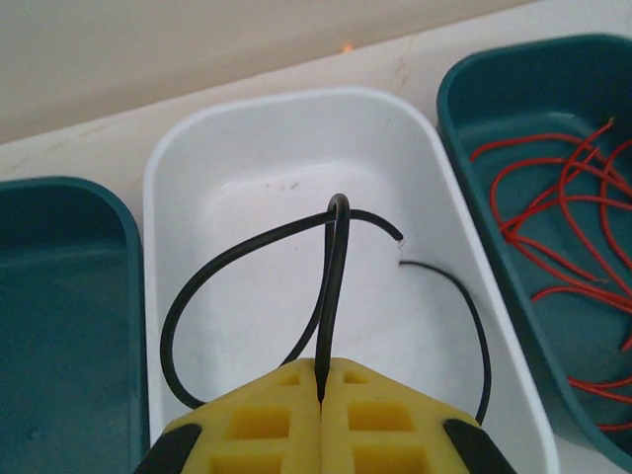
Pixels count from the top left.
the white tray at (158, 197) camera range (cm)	20.4
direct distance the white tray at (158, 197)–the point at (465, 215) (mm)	161
